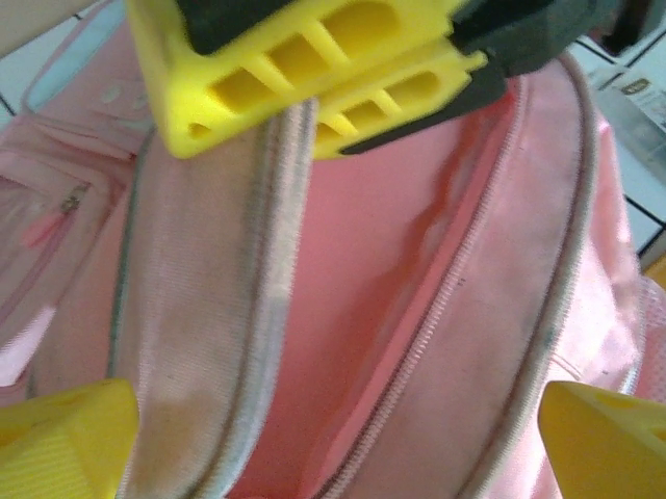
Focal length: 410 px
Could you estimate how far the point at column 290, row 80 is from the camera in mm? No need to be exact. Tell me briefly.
Maybe 71 mm.

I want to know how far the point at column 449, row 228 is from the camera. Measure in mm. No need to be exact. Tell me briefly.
Somewhere near 138 mm.

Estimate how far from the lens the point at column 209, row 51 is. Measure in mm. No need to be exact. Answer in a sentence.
I'd estimate 60 mm.

